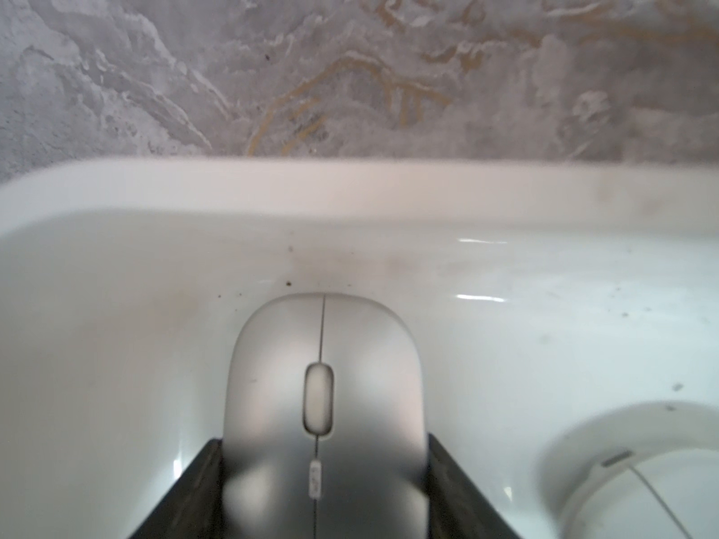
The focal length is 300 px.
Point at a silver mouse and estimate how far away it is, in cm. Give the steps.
Location: (325, 429)
Opposite edges: (224, 416), (423, 416)
Apparent size = 423 − 224 = 199 px
Actual size ≈ 5.0 cm
Distance = focal length × actual size / apparent size = 300 × 5.0 / 199 = 7.5 cm
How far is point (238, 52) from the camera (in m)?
0.097
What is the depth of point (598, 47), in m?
0.082
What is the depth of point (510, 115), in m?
0.085
